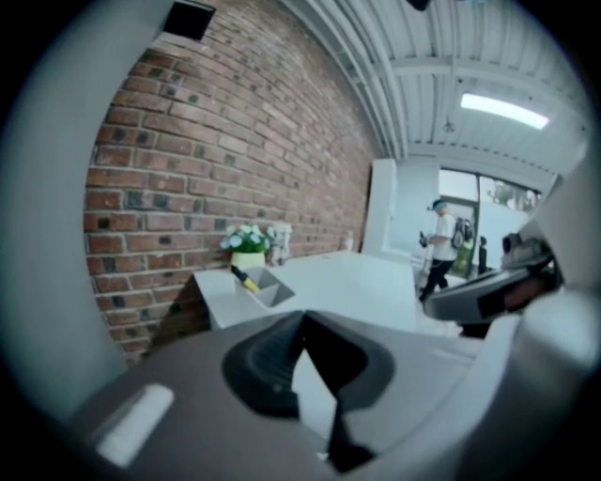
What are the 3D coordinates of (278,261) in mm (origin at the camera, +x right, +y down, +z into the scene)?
(-93, 83, 576)

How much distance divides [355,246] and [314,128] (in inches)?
51.75

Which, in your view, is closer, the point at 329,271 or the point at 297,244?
the point at 329,271

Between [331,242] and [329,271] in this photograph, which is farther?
[331,242]

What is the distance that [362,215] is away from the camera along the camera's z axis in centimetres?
164.8

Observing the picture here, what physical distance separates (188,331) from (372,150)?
249.6 centimetres

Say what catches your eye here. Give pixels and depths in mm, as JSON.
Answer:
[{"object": "knife", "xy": [244, 278], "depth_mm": 219}]

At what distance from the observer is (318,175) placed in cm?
83.2

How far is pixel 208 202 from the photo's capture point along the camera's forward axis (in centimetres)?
41.0

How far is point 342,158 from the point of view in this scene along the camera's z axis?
1.03m

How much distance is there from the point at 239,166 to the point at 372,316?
640 mm

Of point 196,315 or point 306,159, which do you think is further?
point 306,159

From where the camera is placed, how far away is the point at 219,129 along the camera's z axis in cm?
36.4

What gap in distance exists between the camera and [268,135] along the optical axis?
20.13 inches

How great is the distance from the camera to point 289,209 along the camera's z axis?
0.70 m

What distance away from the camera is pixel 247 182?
1.640 feet

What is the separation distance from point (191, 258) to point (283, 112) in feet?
2.42

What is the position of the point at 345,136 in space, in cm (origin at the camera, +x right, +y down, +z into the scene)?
(37.2, -88.7, 100.7)
